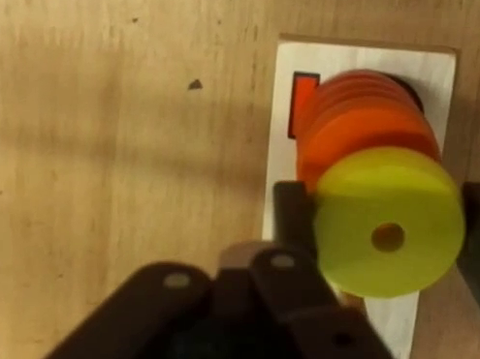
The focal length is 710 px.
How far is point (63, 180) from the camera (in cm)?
24.2
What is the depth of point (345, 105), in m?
0.193
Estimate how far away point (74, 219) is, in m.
0.246
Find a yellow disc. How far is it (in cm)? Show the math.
Position in the image: (391, 226)
Opposite edges: (389, 147), (389, 296)
Size in the image = 296 − 147 = 149 px
Actual size ≈ 3.7 cm
Distance = focal length × actual size / size in the image = 710 × 3.7 / 149 = 17.6 cm
